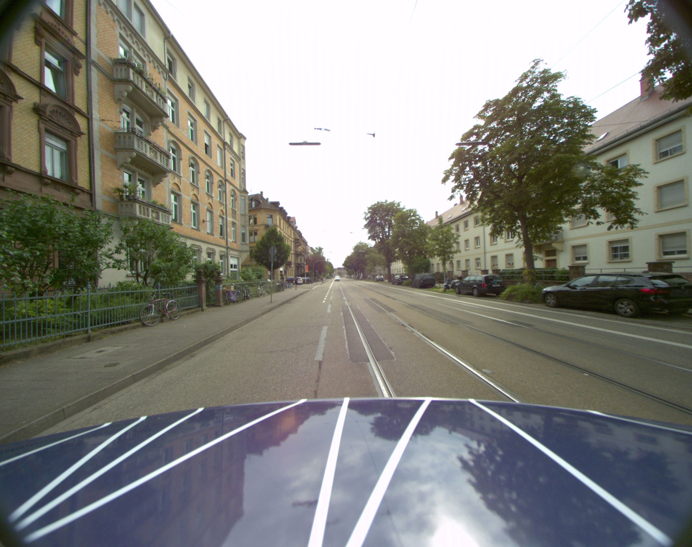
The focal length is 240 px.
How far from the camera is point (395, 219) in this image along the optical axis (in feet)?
105

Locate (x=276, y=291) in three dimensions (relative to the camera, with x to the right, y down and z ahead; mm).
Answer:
(-7000, 1507, 24105)

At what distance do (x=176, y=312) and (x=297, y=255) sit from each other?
65112 millimetres

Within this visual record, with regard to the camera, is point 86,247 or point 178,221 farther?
point 178,221

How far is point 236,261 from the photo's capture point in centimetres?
2946

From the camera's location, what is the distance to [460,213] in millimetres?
41951

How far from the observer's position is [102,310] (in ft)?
24.0

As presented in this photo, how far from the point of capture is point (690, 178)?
13640 millimetres

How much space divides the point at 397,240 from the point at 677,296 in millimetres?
26723

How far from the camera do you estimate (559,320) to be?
28.5ft

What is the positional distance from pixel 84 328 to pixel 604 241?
2859 centimetres

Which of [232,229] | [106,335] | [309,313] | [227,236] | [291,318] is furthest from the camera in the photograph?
[232,229]

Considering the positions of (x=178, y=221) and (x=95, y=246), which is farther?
(x=178, y=221)

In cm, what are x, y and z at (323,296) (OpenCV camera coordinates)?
(-193, 168, 1973)

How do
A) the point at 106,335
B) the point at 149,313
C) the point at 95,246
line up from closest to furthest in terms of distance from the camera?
the point at 106,335
the point at 95,246
the point at 149,313

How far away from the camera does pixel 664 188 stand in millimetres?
14789

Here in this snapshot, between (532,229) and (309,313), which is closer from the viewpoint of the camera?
(309,313)

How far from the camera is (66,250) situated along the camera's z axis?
720 cm

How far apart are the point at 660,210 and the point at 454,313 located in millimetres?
16631

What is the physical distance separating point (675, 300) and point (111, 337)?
1592 centimetres

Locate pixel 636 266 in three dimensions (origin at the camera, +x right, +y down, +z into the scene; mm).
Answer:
(19300, -646, 16245)

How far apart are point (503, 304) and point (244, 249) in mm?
28265

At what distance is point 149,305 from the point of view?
7894mm
